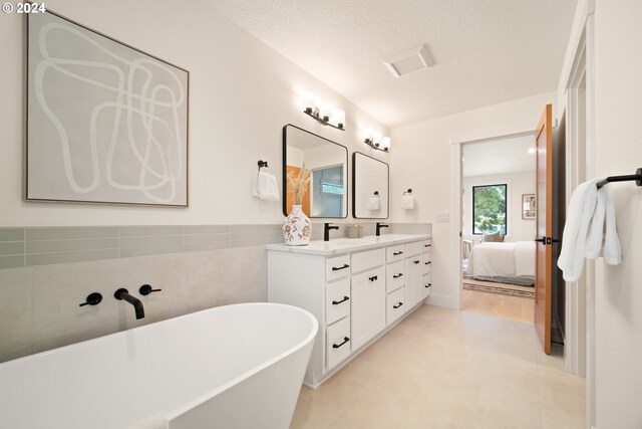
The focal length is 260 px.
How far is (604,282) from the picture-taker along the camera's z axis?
1.00 meters

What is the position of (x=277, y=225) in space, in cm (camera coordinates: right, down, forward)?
(-34, 9, 207)

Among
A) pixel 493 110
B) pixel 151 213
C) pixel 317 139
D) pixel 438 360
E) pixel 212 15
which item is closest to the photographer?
pixel 151 213

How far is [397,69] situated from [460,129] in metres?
1.40

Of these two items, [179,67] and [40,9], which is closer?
[40,9]

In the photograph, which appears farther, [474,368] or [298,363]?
[474,368]

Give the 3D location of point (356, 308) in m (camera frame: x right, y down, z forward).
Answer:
(0.27, 0.71, 1.98)

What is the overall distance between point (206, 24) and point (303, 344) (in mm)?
1939

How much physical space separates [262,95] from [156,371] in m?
1.83

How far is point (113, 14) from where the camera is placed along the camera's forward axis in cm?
129

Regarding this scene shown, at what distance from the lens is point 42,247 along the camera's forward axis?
3.59 ft

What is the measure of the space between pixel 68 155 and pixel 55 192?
17 cm

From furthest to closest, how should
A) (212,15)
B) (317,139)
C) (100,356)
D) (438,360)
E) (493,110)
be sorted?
1. (493,110)
2. (317,139)
3. (438,360)
4. (212,15)
5. (100,356)

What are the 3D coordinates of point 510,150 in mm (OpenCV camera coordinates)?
(3558, -1208, 4965)

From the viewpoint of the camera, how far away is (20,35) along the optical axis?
1.05m

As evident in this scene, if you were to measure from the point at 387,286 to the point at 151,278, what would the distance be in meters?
1.81

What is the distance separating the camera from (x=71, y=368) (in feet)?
3.33

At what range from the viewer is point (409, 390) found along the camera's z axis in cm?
170

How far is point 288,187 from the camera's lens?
7.00 ft

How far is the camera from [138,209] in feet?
4.50

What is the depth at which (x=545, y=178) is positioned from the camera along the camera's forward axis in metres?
2.22

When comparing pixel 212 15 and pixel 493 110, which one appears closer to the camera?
pixel 212 15

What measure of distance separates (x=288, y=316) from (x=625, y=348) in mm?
1321
